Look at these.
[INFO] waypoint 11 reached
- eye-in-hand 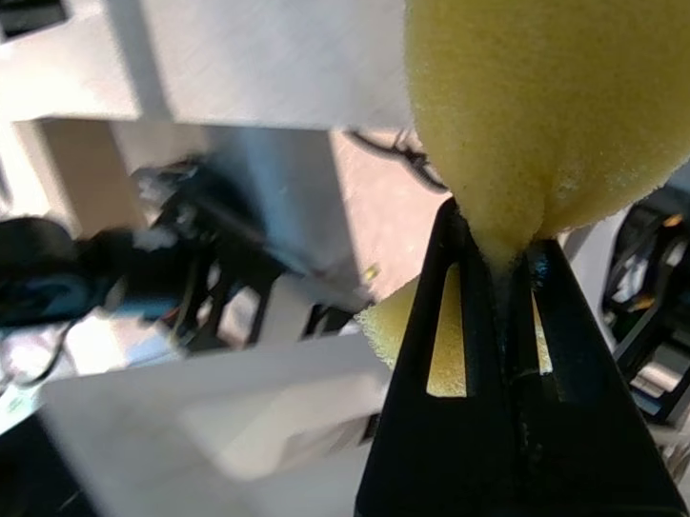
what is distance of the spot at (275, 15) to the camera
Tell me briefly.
38.6 cm, roughly.
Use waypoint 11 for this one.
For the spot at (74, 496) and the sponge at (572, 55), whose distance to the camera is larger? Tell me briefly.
The spot at (74, 496), it's more distant.
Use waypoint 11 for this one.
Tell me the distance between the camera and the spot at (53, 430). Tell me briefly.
I'd estimate 28.2 cm.
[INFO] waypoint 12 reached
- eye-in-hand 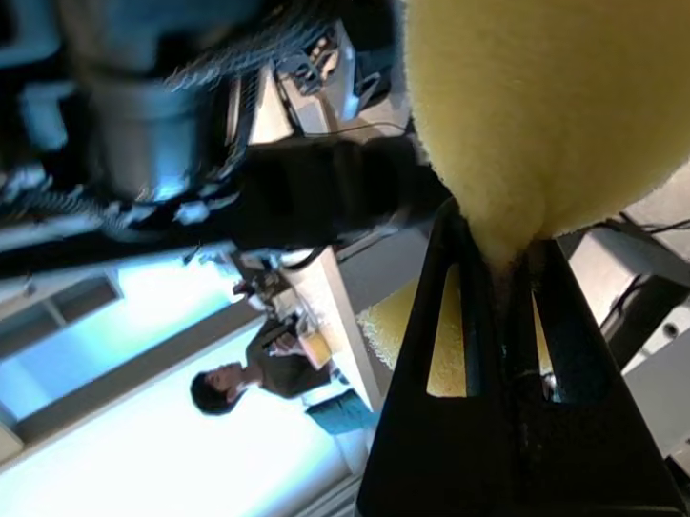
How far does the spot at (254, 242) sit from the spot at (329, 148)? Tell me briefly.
Straight line: 8.9 cm.
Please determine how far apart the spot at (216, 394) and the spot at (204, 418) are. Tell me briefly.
Looks like 51.7 cm.
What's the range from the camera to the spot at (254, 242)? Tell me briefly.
Around 41.3 cm.
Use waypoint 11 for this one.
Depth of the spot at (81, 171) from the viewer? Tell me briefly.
I'd say 127.8 cm.
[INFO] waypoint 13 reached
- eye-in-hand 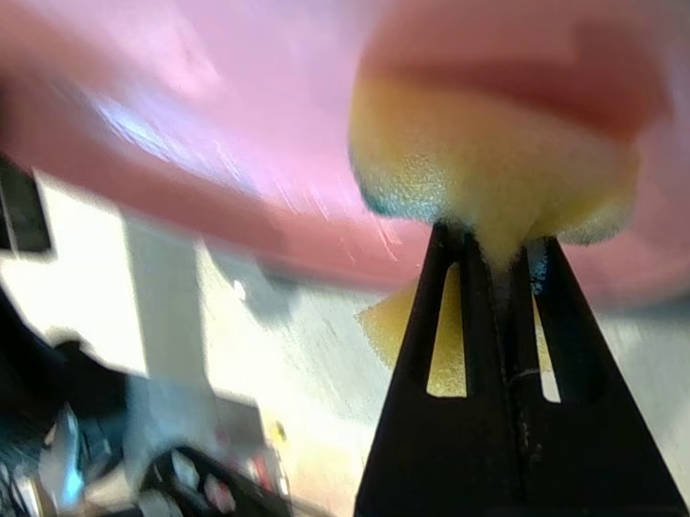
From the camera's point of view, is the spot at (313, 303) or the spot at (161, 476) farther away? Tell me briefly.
The farther one is the spot at (161, 476).
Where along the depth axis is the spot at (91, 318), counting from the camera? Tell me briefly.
That's 62.4 cm.
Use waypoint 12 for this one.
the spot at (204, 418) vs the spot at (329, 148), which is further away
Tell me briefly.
The spot at (204, 418) is further away.
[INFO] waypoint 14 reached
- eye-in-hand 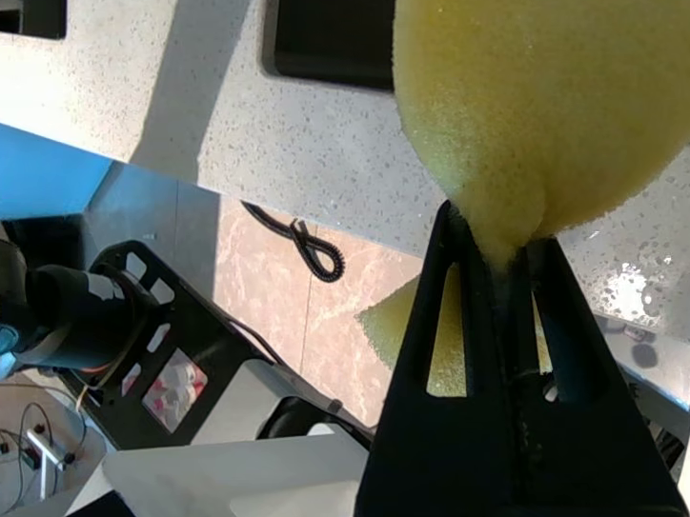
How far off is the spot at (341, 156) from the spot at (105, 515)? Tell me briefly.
It comes to 25.6 cm.
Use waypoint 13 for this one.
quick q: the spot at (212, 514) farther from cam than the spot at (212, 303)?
Yes.
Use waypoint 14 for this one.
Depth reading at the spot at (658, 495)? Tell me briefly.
Somewhere near 6.8 cm.
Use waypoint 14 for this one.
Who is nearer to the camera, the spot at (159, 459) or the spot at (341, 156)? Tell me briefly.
The spot at (159, 459) is closest.
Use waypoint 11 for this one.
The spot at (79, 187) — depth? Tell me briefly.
128.1 cm.
